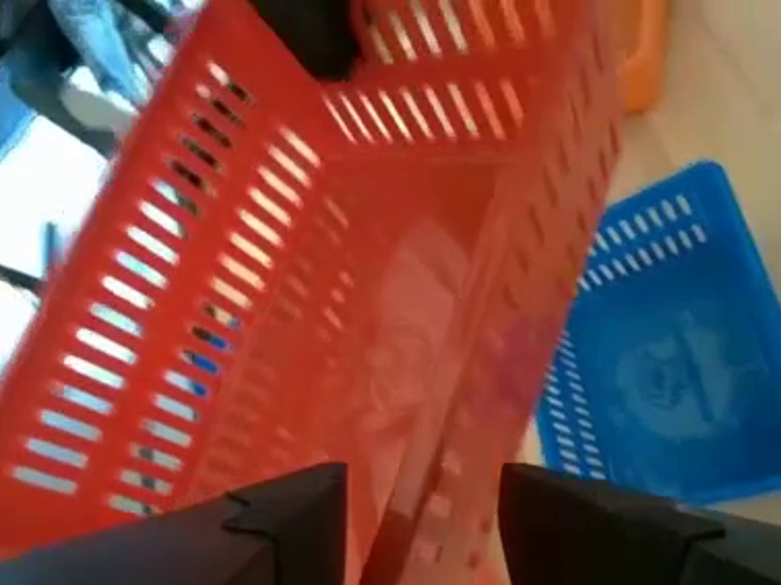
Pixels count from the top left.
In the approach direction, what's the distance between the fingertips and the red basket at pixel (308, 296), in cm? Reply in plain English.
Around 12.7 cm forward.
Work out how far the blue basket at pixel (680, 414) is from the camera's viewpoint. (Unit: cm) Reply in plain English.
35.0 cm from the camera.
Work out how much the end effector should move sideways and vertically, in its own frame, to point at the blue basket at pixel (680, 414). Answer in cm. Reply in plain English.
Go 15.4 cm right and 8.2 cm down.
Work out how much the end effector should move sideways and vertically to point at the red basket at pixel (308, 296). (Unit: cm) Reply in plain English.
Slide 3.0 cm left and 0.4 cm up.
